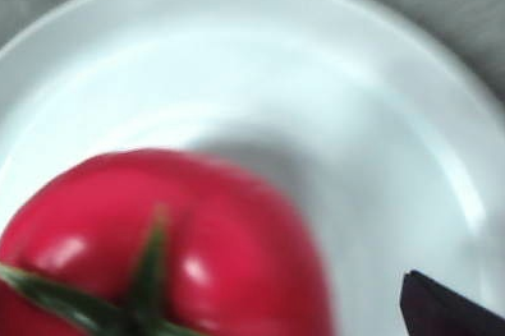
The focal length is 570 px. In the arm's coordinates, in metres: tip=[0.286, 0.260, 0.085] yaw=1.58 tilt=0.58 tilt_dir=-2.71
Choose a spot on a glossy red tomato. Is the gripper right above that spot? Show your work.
Glossy red tomato: pixel (246, 276)
Spot straight below the gripper: (193, 291)
Error right in the image ≈ 0.013 m
Error up in the image ≈ 0.004 m
Image right, in the arm's axes = (cos(yaw), sin(yaw)) = (cos(1.58), sin(1.58)) = (-0.009, 1.000)
Image up, in the arm's axes = (-sin(yaw), cos(yaw)) = (-1.000, -0.009)
Move = error right * image right + error up * image up = 0.013 * (-0.009, 1.000) + 0.004 * (-1.000, -0.009) = (-0.004, 0.013) m
New position = tip + move = (0.286, 0.260) + (-0.004, 0.013) = (0.282, 0.273) m
Distance to move = sqrt((-0.004)^2 + 0.013^2) = 0.014 m
Lined up (within 0.02 m)? 0.014 < 0.02, so yes
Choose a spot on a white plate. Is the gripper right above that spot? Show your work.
White plate: pixel (279, 72)
Spot straight below the gripper: (193, 291)
Error right in the image ≈ 0.014 m
Error up in the image ≈ 0.061 m
Image right, in the arm's axes = (cos(yaw), sin(yaw)) = (cos(1.58), sin(1.58)) = (-0.009, 1.000)
Image up, in the arm's axes = (-sin(yaw), cos(yaw)) = (-1.000, -0.009)
Move = error right * image right + error up * image up = 0.014 * (-0.009, 1.000) + 0.061 * (-1.000, -0.009) = (-0.061, 0.013) m
New position = tip + move = (0.286, 0.260) + (-0.061, 0.013) = (0.225, 0.273) m
Distance to move = sqrt((-0.061)^2 + 0.013^2) = 0.062 m
Lined up (within 0.02 m)? 0.062 >= 0.02, so no
